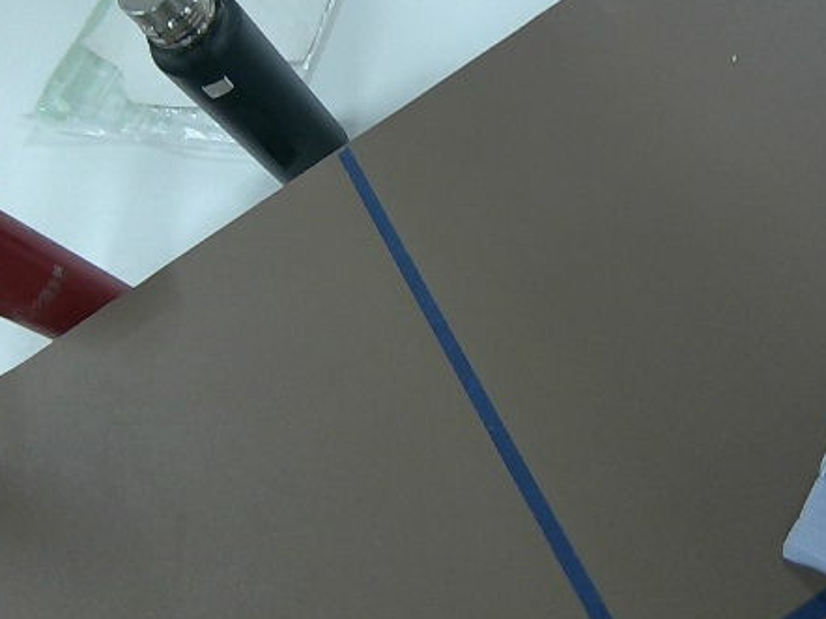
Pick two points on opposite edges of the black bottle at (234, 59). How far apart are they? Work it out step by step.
Real size: about 6.5 cm
Endpoints: (194, 100), (260, 34)
Size in the image = sqrt((260 - 194)^2 + (100 - 34)^2) = 93 px
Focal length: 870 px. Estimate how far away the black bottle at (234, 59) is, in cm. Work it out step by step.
Depth = focal length * real size / size in the image = 870 * 6.5 / 93 = 60.8 cm
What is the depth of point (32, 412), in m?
0.595
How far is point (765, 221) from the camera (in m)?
0.512
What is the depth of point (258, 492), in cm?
52.3
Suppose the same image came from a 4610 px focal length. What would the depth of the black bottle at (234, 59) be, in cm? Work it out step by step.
Depth = focal length * real size / size in the image = 4610 * 6.5 / 93 = 322.2 cm
